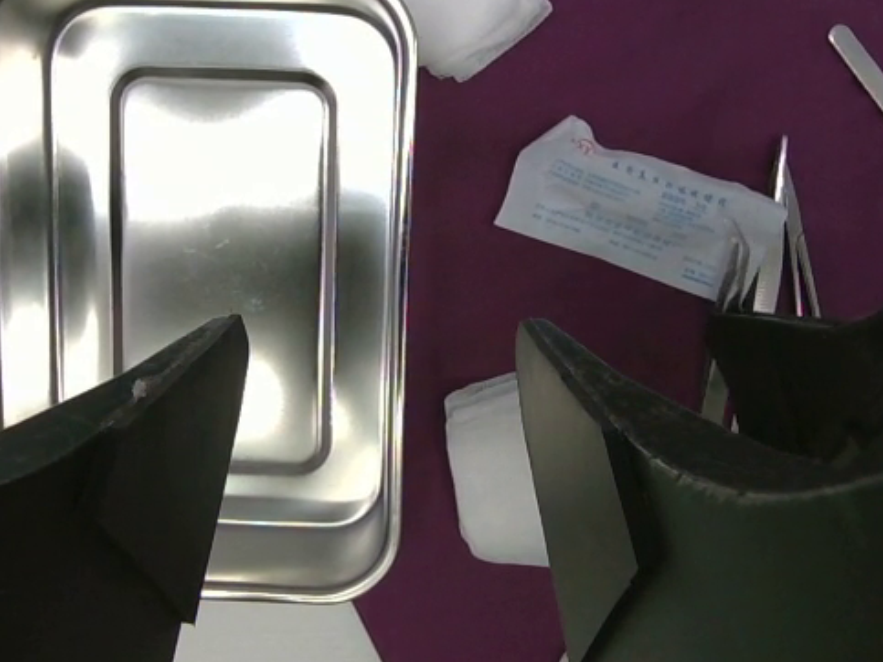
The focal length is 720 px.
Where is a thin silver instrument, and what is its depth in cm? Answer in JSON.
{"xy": [854, 55], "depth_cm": 29.4}
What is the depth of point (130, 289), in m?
0.304
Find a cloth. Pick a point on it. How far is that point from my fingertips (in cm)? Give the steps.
Where the fingertips would meet: at (379, 331), depth ≈ 14.9 cm
Cloth: at (501, 531), depth ≈ 30.6 cm
Ahead = object depth - fingertip depth = 30.6 - 14.9 = 15.7 cm
Right of the fingertips ≈ 4.6 cm
Down from the fingertips ≈ 10.3 cm
Distance = sqrt(ahead^2 + right^2 + down^2) = sqrt(15.7^2 + 4.6^2 + 10.3^2) = 19.3 cm
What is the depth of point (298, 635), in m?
0.322
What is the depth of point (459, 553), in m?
0.318
